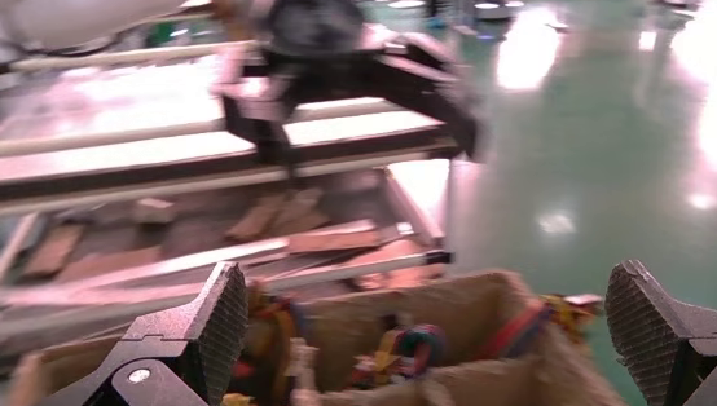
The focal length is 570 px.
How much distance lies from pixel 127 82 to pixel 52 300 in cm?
58.7

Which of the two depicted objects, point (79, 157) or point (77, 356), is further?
point (79, 157)

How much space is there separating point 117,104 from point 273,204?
51.9cm

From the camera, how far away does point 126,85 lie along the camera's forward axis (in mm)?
1503

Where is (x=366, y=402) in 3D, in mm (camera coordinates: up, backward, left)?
(-146, -402, -6)

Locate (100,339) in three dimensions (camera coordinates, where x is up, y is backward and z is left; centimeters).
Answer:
(-10.7, -44.3, 20.1)

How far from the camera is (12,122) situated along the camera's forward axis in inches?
51.89

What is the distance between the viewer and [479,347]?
50.2cm

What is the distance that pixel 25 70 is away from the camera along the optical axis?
1.60 m

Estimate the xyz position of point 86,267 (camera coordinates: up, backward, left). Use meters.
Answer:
(-0.168, -1.484, 0.703)

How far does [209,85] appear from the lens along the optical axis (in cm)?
144.4

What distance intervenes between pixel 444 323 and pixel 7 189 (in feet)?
3.02

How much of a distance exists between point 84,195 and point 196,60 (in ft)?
2.28

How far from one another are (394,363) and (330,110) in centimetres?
78.9

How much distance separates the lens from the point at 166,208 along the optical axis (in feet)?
5.53

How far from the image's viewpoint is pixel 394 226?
158.1 cm

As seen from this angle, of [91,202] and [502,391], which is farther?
[91,202]

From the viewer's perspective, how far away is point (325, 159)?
1.15 meters

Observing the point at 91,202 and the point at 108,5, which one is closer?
the point at 108,5

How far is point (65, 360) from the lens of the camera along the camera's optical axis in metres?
0.43

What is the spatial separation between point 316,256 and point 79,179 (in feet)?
1.96
